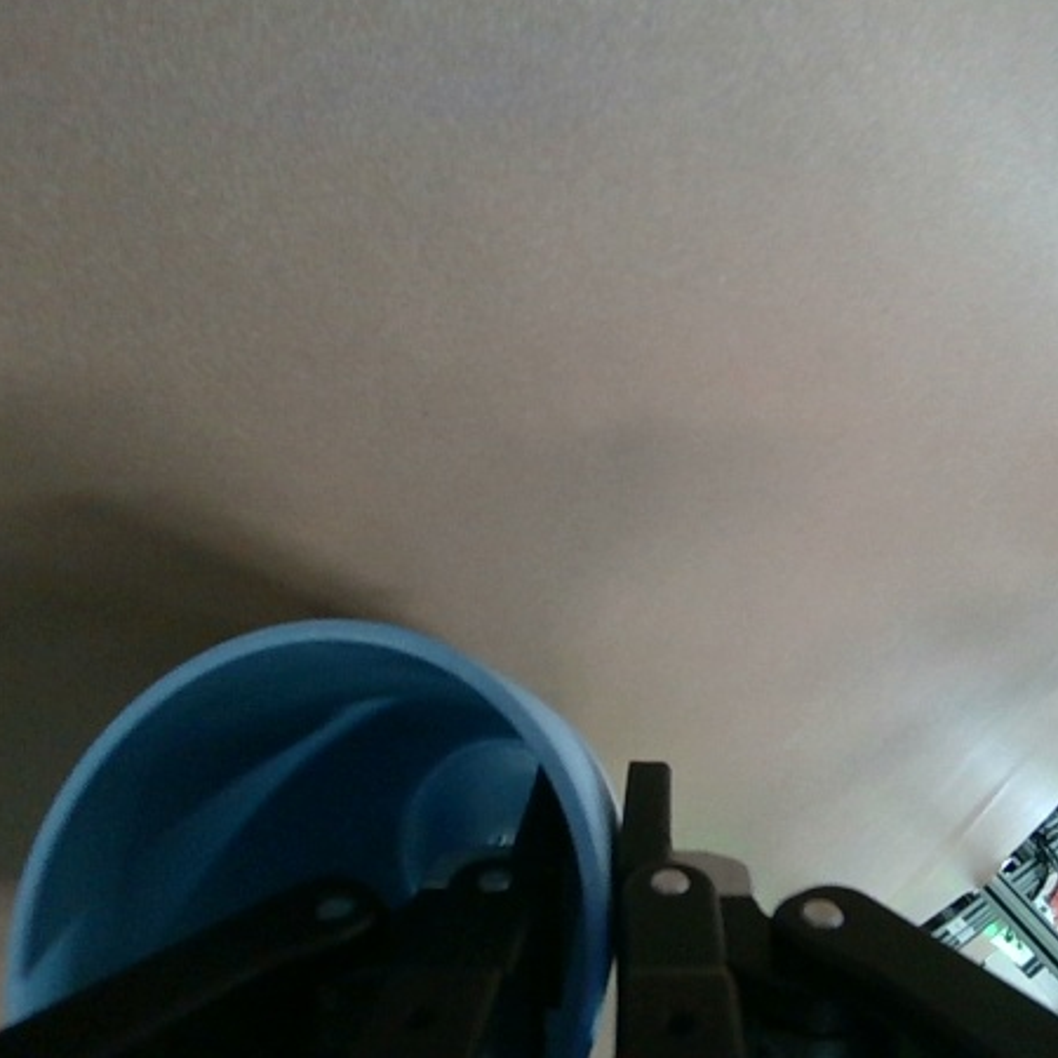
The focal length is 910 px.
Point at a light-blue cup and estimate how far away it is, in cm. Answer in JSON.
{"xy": [327, 746], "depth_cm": 17.8}
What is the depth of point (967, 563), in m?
0.380
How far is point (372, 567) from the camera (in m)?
0.166
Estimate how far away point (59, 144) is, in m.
0.097
